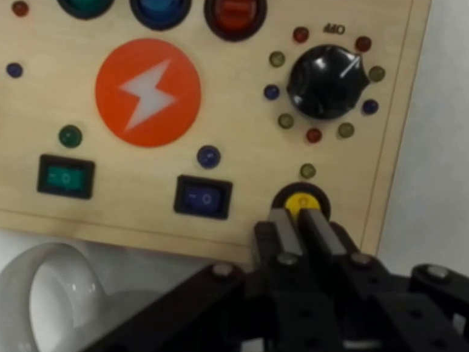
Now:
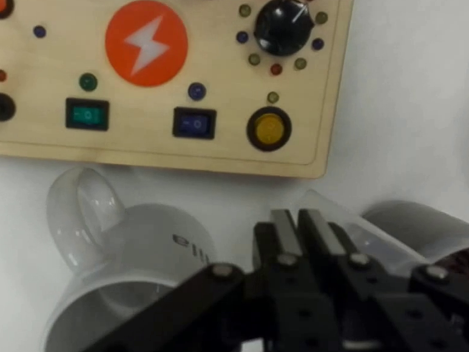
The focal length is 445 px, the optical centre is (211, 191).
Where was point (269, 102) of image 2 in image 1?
[302, 176]
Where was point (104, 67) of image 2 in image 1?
[91, 119]
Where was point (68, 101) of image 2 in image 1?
[44, 158]
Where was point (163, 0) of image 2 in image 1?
[173, 40]
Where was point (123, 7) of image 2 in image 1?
[121, 46]
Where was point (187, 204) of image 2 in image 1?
hidden
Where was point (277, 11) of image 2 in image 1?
[319, 62]
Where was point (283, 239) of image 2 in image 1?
on the gripper
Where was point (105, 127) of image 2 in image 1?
[87, 195]
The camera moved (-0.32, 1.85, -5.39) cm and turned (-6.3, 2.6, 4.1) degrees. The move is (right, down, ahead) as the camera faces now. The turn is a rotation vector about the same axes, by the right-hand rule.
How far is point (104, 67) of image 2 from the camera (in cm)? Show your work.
Match in image 1: (91, 119)
Lens distortion: small
Without the rotation = (91, 119) rotated by (6.3, -2.6, -4.1) degrees = (59, 76)
Disparity in x = 59 − 104 = -45 px
Pixels from centre = 59 − 211 = -152 px
Depth = (focal length × move right − pixels from centre × move ahead) ÷ disparity = (445 × (-0.32) − (-152) × (-5.39)) ÷ (-45) = (-142.4 − 819.28) ÷ (-45) = -961.68 ÷ (-45) = 21.4 cm
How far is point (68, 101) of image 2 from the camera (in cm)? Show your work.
Match in image 1: (44, 158)
Lens distortion: small
Without the rotation = (44, 158) rotated by (6.3, -2.6, -4.1) degrees = (14, 120)
Disparity in x = 14 − 68 = -54 px
Pixels from centre = 14 − 211 = -197 px
Depth = (focal length × move right − pixels from centre × move ahead) ÷ disparity = (445 × (-0.32) − (-197) × (-5.39)) ÷ (-54) = (-142.4 − 1061.83) ÷ (-54) = -1204.23 ÷ (-54) = 22.3 cm
